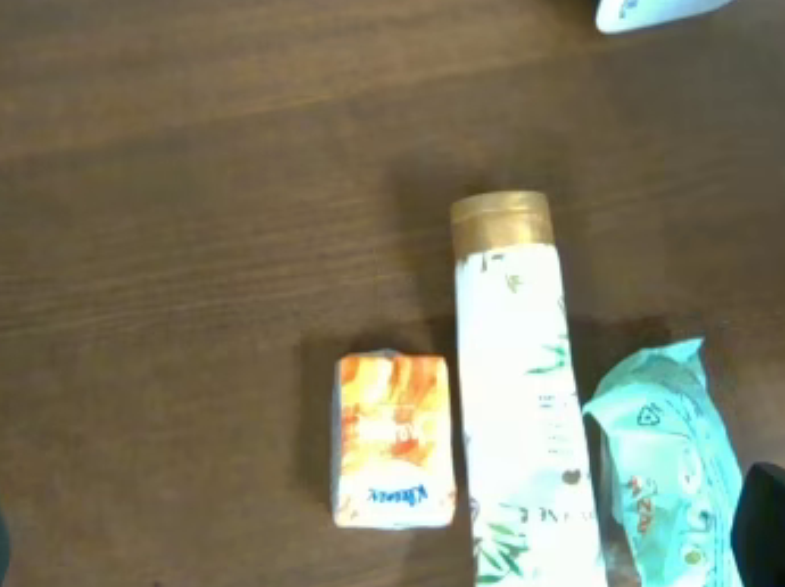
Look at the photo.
Give the horizontal offset in the image from the fingertips to the teal packet near [670, 485]. Give it in cm.

right 12.6 cm

Determine the axial distance between the fingertips and the teal packet near [670, 485]. Give it in cm.

~16.7 cm

Looking at the image, does the small orange packet near [397, 490] sit to the right of the end effector? (yes/no)

yes

camera to the small orange packet near [397, 490] distance pls
Give it in cm.

~33.3 cm

